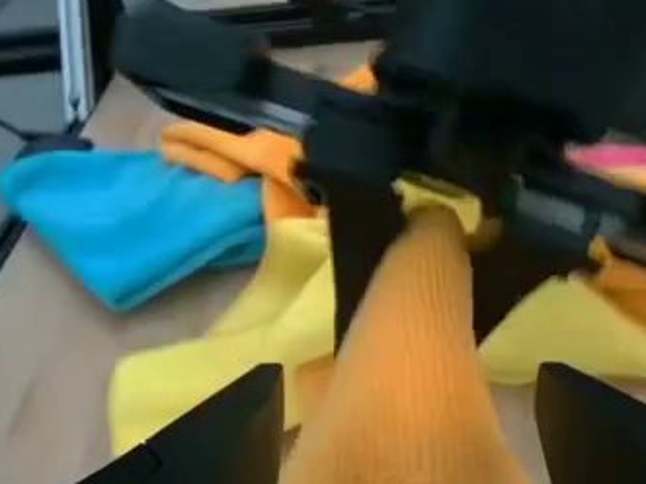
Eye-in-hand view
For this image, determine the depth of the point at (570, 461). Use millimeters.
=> 88 millimeters
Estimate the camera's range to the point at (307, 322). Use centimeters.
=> 30.9 centimeters
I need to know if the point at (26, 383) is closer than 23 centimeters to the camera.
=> No
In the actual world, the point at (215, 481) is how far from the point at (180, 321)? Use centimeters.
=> 32.0 centimeters
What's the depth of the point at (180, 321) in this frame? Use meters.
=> 0.379 meters
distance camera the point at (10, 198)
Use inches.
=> 17.8 inches
